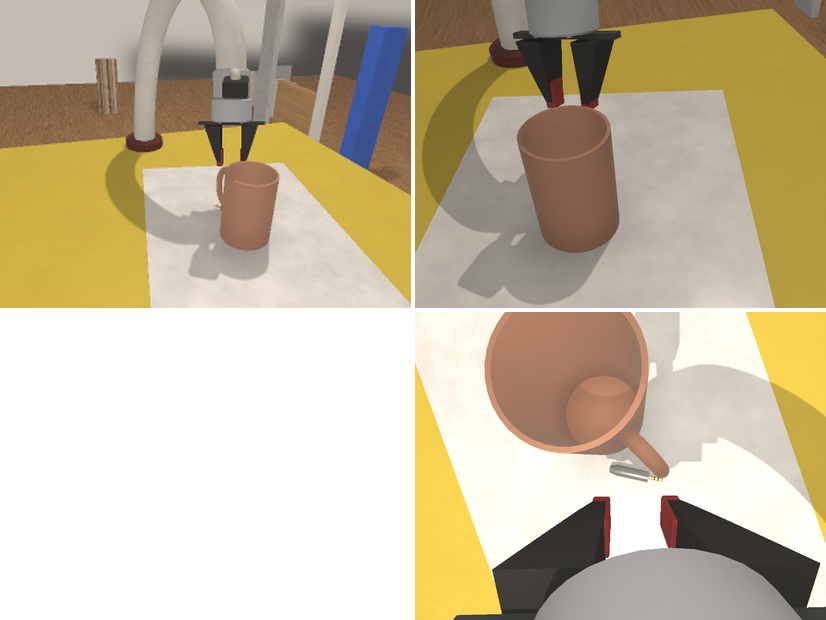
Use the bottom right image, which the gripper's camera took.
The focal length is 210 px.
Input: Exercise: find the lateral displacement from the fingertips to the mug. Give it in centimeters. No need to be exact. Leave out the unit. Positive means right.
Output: -5
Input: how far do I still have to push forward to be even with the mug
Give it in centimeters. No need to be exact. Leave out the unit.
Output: 9
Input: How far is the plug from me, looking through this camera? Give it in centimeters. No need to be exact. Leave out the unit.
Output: 20
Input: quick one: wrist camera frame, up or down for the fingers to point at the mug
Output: up
